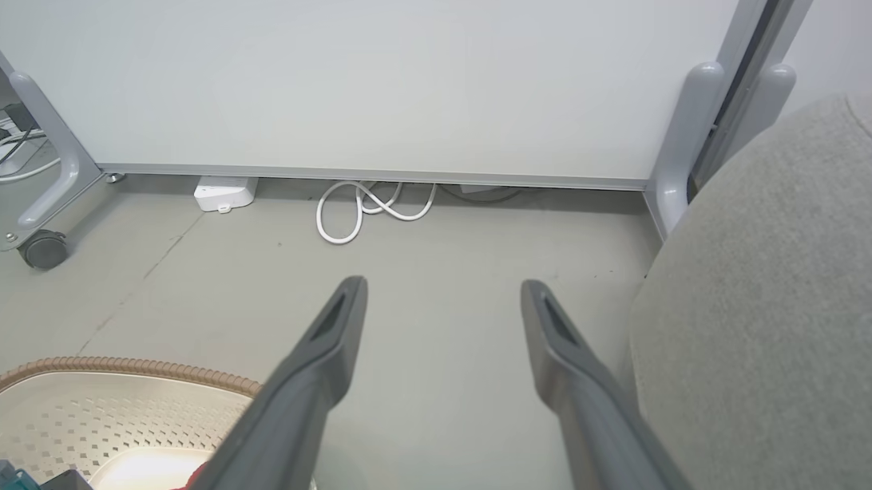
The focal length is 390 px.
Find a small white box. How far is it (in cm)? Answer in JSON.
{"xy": [225, 194], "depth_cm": 66.8}
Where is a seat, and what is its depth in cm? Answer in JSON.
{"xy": [817, 322], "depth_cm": 14.5}
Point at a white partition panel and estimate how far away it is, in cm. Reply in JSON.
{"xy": [338, 74], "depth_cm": 49.5}
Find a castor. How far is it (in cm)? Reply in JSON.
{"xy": [42, 248], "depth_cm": 58.7}
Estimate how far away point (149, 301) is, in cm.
55.0
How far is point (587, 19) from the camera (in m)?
0.413
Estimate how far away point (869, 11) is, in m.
0.362
